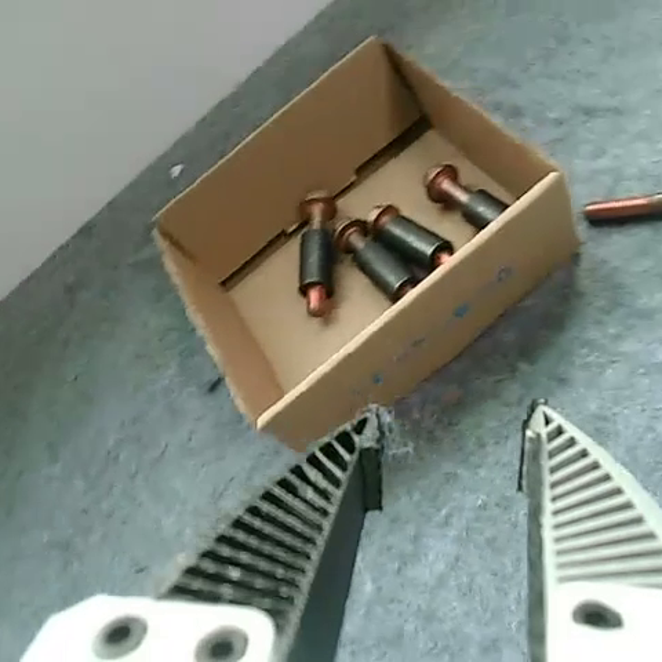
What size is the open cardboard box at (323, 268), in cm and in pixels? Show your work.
True size ≈ 15.8 cm
Endpoints: (215, 360), (498, 123)
Apparent size = sqrt((498 - 215)^2 + (360 - 123)^2) = 369 px
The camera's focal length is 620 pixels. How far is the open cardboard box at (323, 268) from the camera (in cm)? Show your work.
Depth = focal length * true size / apparent size = 620 * 15.8 / 369 = 26.5 cm
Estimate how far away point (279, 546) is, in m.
0.09
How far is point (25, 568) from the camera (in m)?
0.32
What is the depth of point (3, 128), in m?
0.39
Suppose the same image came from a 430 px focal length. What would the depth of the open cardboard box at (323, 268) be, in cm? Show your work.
Depth = focal length * true size / apparent size = 430 * 15.8 / 369 = 18.4 cm
